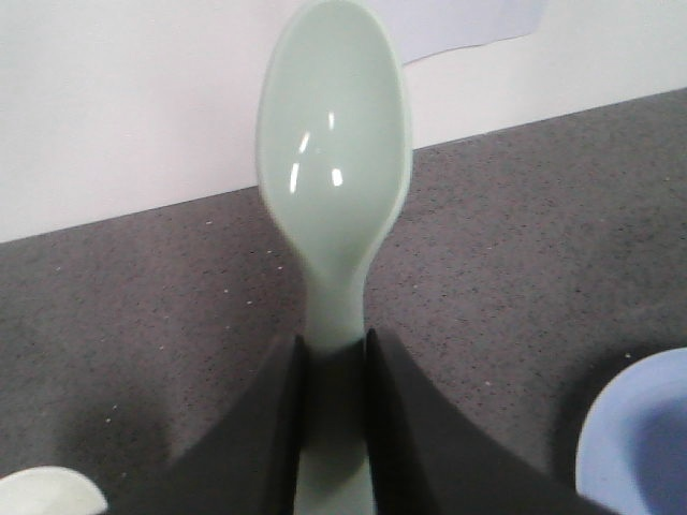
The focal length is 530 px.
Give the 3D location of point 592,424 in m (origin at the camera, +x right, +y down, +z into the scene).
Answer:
(0.173, 0.127, 0.358)

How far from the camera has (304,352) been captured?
108 millimetres

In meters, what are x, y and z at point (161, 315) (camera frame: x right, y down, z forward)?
(-0.143, 0.069, 0.447)

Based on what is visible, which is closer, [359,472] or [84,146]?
[359,472]

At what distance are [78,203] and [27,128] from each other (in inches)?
3.92

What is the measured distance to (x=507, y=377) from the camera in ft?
1.318

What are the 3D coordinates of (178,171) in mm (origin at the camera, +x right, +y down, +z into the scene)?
(-151, -62, 524)

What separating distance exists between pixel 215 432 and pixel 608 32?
0.534m

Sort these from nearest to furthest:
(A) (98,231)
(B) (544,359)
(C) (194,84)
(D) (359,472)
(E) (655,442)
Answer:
(D) (359,472), (E) (655,442), (B) (544,359), (C) (194,84), (A) (98,231)

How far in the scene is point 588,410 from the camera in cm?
38.3

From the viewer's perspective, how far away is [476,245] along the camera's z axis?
0.475m

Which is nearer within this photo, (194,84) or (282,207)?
(282,207)

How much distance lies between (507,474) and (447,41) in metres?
0.439

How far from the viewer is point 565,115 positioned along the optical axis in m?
0.567

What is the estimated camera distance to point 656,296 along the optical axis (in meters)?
0.439

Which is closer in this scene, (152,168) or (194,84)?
(194,84)

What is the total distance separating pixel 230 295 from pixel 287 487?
1.276 ft

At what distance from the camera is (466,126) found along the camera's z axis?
55.0 centimetres

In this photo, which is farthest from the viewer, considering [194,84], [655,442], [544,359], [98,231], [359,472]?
[98,231]

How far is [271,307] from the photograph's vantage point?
44.7cm

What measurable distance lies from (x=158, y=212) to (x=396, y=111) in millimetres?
424

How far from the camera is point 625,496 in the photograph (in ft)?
1.118

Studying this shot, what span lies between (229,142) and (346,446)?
0.431 m
